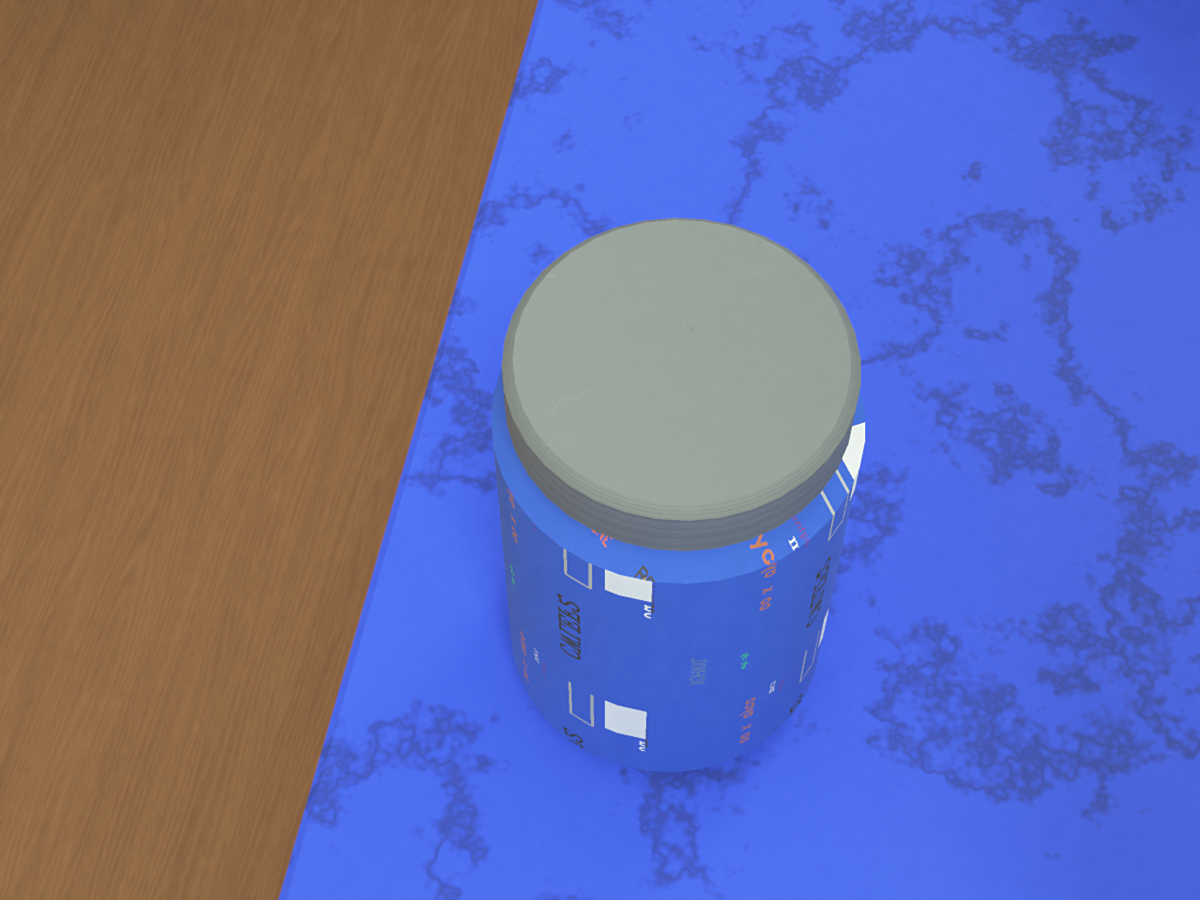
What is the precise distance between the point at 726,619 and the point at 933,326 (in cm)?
15.1

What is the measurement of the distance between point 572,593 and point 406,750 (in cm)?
8.7

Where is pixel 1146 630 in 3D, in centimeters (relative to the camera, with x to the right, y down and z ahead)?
(12.1, 4.0, 45.3)

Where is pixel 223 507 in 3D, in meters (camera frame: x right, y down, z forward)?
(-0.285, 0.044, 1.548)

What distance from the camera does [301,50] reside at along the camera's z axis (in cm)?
177.7

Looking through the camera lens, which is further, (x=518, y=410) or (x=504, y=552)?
(x=504, y=552)

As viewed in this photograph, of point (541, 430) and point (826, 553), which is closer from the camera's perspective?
point (541, 430)

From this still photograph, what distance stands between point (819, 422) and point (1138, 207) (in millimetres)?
200

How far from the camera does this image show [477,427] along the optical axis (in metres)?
0.480

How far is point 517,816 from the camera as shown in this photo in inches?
17.00

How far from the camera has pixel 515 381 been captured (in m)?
0.351

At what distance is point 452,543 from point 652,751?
0.074 meters

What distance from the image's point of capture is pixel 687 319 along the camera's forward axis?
357 mm

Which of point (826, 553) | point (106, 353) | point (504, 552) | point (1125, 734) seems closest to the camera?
point (826, 553)

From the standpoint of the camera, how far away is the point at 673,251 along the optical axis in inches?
14.36

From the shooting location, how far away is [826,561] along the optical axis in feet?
1.240

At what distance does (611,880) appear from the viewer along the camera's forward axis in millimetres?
425

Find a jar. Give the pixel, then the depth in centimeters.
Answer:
(674, 487), 34.0 centimeters
